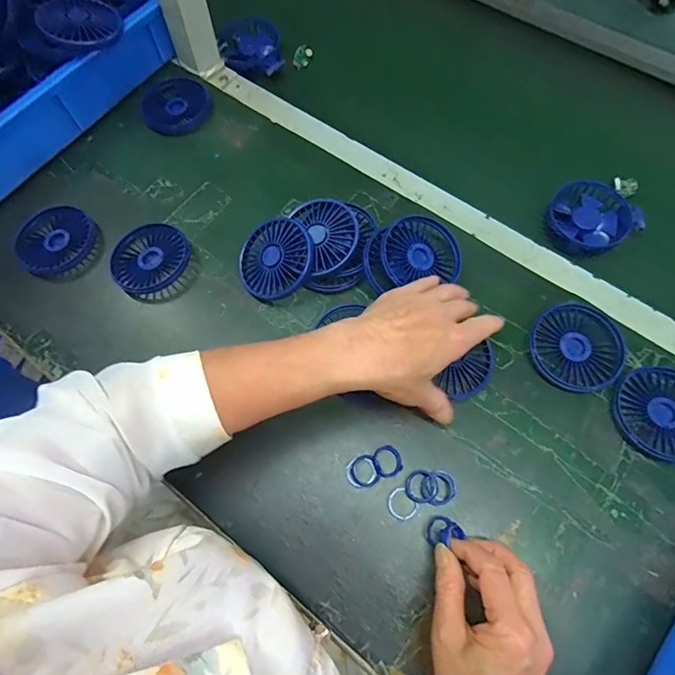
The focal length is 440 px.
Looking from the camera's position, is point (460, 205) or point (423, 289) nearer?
point (423, 289)

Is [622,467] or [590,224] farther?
[590,224]

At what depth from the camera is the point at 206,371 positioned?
1.018ft

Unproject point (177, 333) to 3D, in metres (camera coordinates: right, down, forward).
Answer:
(-0.171, -0.005, 0.467)

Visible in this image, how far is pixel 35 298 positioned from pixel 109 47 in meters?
0.309

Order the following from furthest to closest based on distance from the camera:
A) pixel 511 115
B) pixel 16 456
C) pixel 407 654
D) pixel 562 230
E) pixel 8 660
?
pixel 511 115, pixel 562 230, pixel 407 654, pixel 16 456, pixel 8 660

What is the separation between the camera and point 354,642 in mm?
359

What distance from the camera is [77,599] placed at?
180 mm

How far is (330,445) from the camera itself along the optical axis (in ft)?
1.349

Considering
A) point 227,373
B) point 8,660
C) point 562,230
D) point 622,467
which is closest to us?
point 8,660

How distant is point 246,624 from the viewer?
25.5 centimetres

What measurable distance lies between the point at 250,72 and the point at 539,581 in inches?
27.02

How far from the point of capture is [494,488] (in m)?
0.397

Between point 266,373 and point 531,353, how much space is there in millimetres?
271

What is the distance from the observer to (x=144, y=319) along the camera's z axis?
0.469 meters

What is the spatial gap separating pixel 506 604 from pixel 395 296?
237 millimetres

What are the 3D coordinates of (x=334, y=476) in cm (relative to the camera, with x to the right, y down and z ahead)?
(-0.3, 12.7, 40.4)

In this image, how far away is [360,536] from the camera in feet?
1.267

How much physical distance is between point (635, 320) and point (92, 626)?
0.505 metres

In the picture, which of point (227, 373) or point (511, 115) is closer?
point (227, 373)

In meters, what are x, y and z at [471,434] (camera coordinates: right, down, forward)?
(0.126, 0.092, 0.414)

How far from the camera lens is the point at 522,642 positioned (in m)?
0.293

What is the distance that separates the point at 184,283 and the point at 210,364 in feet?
0.659
